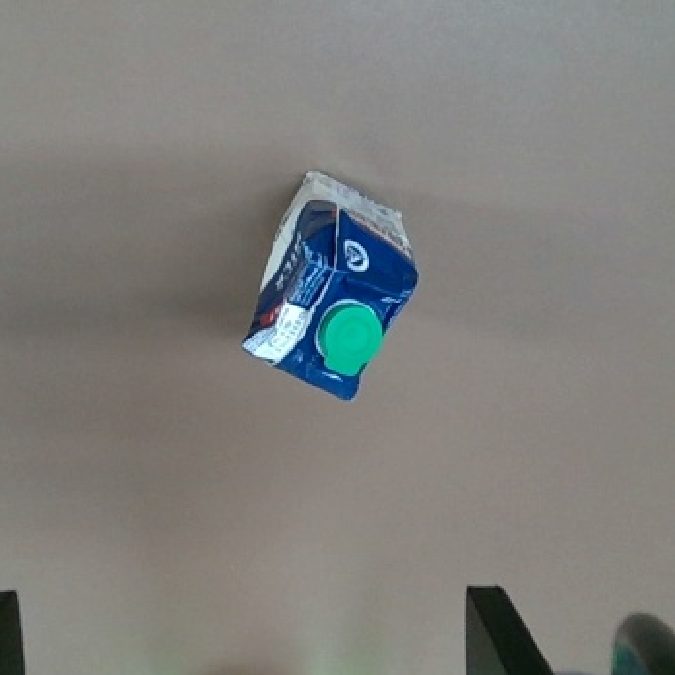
hand-cam up/down offset from the tool axis to the milk at (332, 284):
Up 6 cm.
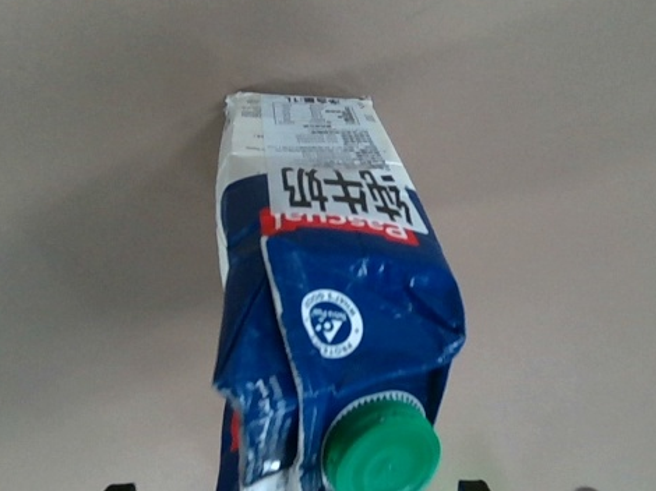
hand-cam up/down offset from the tool axis to the milk at (331, 334):
Up 5 cm.
